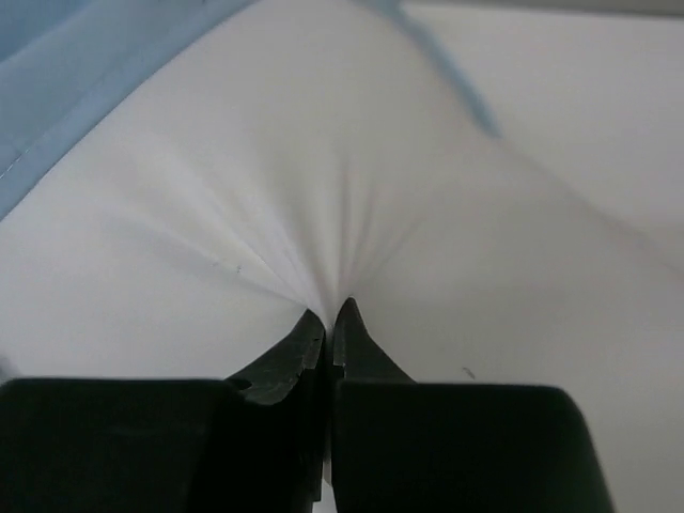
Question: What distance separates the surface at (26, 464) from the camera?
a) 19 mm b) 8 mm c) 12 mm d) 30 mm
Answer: d

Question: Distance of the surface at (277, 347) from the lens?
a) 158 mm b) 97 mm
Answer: b

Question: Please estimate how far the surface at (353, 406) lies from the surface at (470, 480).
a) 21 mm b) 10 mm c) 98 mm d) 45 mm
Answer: b

